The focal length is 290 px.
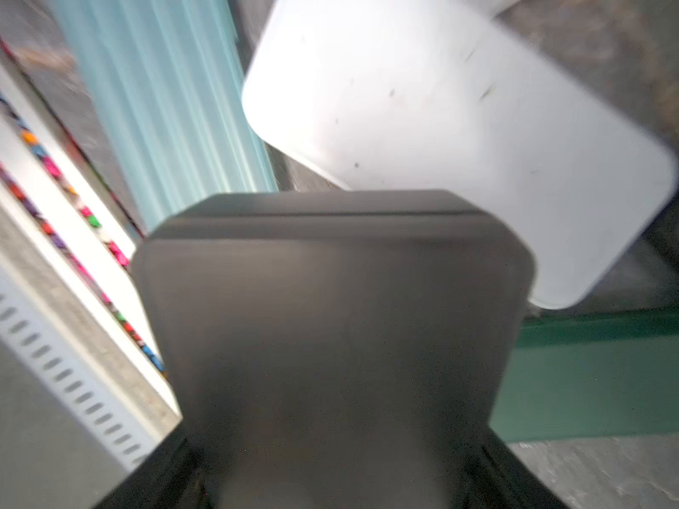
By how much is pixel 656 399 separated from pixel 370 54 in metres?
0.23

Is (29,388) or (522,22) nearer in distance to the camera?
(522,22)

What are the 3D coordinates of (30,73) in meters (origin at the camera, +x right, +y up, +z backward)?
(-0.171, 0.093, -0.148)

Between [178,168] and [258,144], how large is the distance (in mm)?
45

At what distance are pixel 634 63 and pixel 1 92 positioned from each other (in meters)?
0.35

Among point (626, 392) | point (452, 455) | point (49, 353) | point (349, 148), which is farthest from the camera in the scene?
point (49, 353)

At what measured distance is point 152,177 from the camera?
0.15 metres

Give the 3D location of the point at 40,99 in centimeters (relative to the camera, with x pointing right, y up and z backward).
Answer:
(-17.1, 8.2, -15.3)

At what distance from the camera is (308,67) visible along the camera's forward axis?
0.412 feet

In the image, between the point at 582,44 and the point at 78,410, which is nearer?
the point at 582,44

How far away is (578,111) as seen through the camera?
0.13 meters

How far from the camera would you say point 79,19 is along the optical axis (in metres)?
0.13

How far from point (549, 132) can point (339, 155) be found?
0.10 metres

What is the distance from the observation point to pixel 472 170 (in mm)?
138

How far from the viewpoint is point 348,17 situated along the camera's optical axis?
4.71 inches

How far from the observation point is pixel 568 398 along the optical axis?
167mm

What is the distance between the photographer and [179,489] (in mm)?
66

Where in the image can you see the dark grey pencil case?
(329, 308)
